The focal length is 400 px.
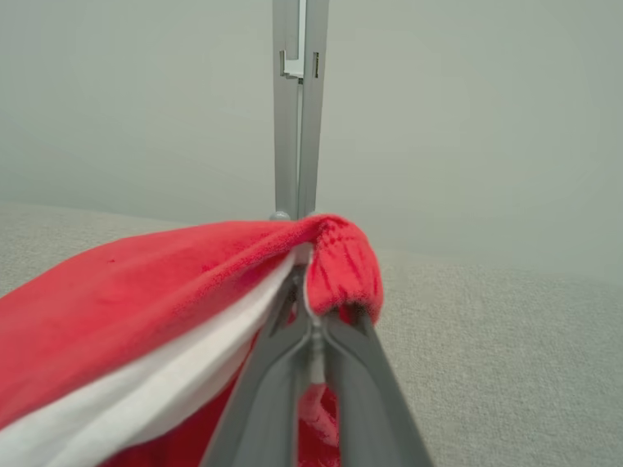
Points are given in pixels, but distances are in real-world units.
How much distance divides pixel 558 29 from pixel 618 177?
0.759 ft

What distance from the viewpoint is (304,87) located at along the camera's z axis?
590 mm

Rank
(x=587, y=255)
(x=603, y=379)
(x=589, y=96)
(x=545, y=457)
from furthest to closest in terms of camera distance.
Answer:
(x=587, y=255) > (x=589, y=96) > (x=603, y=379) > (x=545, y=457)

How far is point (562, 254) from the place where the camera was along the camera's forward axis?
2.138 ft

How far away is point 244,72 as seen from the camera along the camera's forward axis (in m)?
0.584

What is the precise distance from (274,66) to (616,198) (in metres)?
0.533

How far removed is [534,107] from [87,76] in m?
0.658

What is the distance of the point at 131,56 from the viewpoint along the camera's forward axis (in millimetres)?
592

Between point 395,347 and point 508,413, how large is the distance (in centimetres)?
7.7

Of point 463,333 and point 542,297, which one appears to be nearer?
point 463,333

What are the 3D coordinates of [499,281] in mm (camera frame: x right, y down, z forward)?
(167, 43, 358)

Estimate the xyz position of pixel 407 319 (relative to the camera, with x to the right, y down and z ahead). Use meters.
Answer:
(0.072, 0.065, 0.302)

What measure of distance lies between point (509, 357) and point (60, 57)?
71.2 cm

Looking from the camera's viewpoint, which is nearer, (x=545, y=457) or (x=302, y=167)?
(x=545, y=457)

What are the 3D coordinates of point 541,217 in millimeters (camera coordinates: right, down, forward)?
(356, -25, 627)

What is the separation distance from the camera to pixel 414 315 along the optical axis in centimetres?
30.6

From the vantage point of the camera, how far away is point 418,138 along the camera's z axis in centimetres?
60.1

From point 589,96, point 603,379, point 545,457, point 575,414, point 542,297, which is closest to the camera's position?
point 545,457

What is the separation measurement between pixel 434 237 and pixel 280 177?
0.900 ft

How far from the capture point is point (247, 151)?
64.3cm

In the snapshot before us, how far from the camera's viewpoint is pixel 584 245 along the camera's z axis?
25.12 inches

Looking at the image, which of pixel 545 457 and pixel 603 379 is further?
pixel 603 379

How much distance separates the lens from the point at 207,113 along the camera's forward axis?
2.037ft
